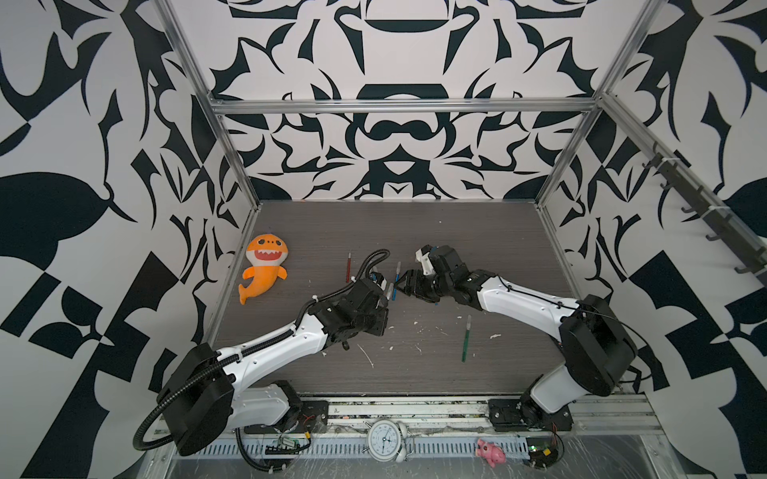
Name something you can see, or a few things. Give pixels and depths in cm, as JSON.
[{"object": "red knife", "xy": [347, 268], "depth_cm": 102.4}, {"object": "green knife", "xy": [467, 331], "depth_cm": 88.8}, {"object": "orange shark plush toy", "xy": [266, 253], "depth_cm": 97.1}]
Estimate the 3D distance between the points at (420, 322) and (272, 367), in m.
0.519
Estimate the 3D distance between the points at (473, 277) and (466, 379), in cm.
33.8
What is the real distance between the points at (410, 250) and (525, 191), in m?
0.667
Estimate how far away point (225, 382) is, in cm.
41.6
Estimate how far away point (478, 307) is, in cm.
63.7
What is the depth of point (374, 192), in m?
1.263
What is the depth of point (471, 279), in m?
0.657
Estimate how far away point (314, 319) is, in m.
0.571
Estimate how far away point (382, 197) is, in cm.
126.3
